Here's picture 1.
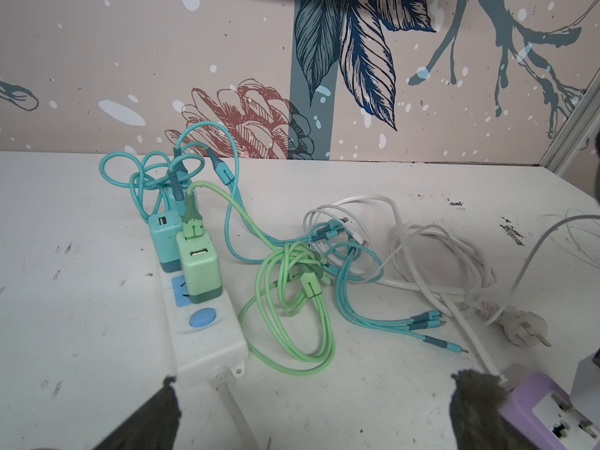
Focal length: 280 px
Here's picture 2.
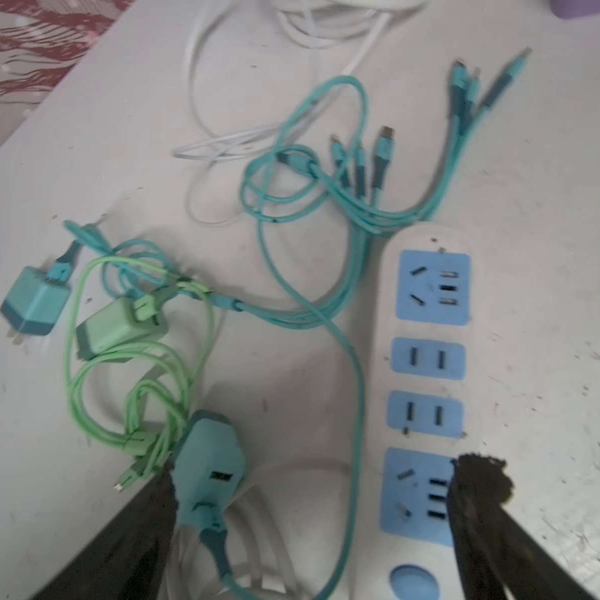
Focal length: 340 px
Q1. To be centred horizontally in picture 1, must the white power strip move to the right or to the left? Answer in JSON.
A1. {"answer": "right"}

